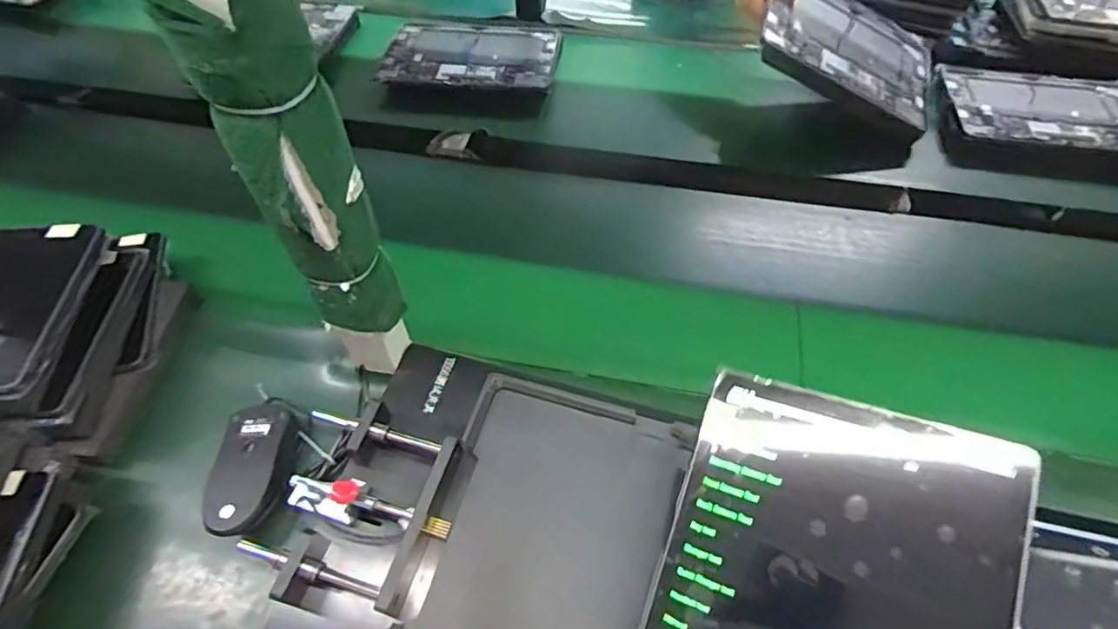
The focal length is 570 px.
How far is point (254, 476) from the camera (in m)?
0.464
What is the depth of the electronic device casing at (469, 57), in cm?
86.8
